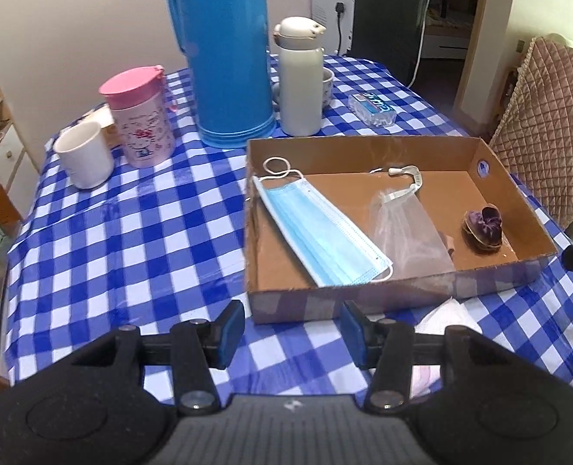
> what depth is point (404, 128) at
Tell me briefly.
It's 52.3 centimeters away.
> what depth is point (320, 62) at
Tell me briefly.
It's 41.9 centimeters away.
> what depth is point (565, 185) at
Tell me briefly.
It's 69.7 centimeters away.
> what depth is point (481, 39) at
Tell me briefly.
It's 150.1 centimeters away.
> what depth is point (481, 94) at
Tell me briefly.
It's 170.0 centimeters away.
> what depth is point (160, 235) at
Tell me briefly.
It's 37.8 centimeters away.
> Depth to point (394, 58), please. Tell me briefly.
The camera is 92.5 centimeters from point (394, 58).
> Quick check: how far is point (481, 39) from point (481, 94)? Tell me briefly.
Around 37.8 centimeters, point to point.
